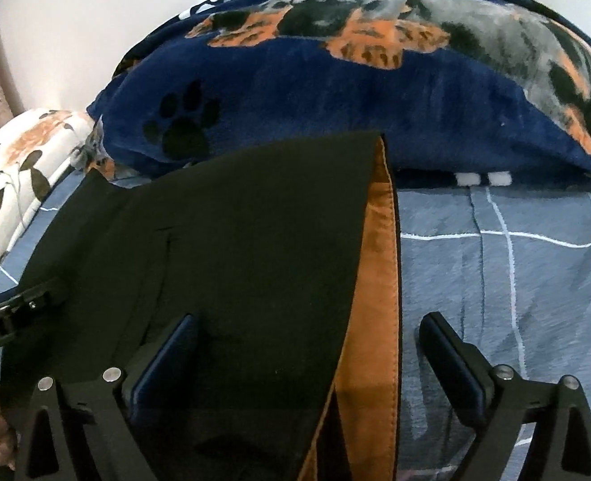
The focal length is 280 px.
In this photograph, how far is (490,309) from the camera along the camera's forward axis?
0.392 ft

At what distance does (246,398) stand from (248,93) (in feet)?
0.73

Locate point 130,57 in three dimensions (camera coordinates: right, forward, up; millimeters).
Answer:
(-251, 290, 270)

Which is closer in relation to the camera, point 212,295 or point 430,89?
point 212,295

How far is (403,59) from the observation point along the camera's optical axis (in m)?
0.16

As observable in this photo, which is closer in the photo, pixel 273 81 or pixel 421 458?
pixel 421 458

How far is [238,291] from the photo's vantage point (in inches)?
4.78

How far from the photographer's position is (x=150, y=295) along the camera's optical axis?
0.14 m

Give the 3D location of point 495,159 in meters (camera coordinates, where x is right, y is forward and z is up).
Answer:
(0.151, 0.163, 0.062)

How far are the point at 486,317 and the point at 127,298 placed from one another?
210 mm

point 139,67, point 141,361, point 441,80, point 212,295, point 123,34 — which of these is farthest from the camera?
point 123,34

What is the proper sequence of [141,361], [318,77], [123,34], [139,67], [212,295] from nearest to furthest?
[141,361]
[212,295]
[318,77]
[139,67]
[123,34]

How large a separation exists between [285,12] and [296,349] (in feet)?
0.90

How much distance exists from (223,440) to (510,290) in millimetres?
163

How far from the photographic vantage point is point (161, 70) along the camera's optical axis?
227mm

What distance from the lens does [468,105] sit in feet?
0.51

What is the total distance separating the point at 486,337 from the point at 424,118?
153 millimetres

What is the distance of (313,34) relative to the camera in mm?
184

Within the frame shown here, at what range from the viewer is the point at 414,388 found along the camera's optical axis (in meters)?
0.11

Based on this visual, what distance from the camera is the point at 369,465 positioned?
0.07 m

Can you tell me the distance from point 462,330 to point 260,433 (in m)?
0.11

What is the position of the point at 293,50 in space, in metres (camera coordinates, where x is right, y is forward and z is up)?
(-0.004, 0.190, 0.157)

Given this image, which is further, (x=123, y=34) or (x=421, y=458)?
(x=123, y=34)
